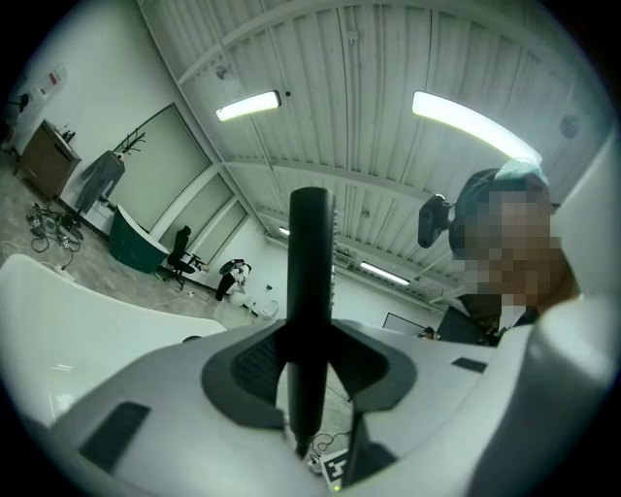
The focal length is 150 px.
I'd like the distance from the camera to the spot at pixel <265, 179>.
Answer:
2.79 m.
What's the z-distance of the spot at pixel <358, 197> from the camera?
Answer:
2.13 m.
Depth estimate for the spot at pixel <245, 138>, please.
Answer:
2.09 m.
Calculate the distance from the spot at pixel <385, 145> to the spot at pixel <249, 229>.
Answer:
4.05 m.
